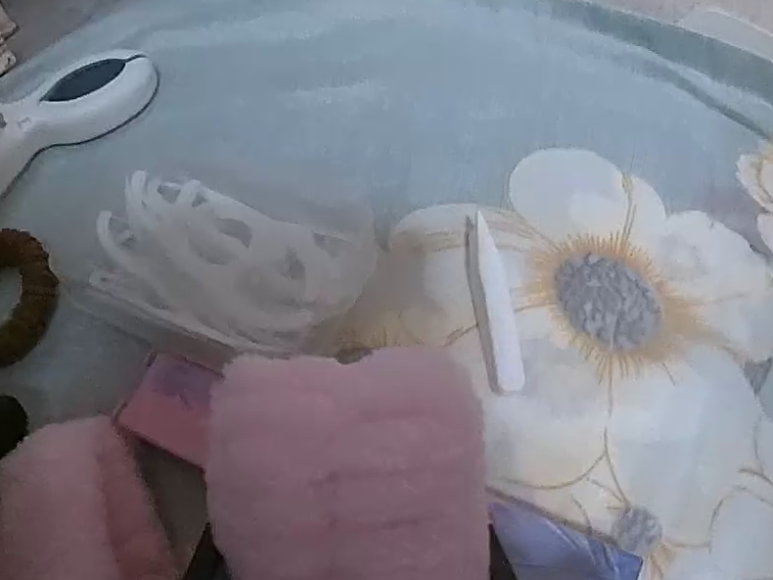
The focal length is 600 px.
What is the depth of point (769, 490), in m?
0.140
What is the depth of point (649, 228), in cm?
17.2
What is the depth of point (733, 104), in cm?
19.4
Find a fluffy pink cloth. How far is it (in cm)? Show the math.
Position in the image: (343, 477)
Edge pixels: (220, 548), (486, 529)
Apparent size = sqrt((486 - 220)^2 + (548 - 529)^2) = 267 px
True size ≈ 4.4 cm
Depth = focal length * true size / apparent size = 600 * 4.4 / 267 = 9.9 cm
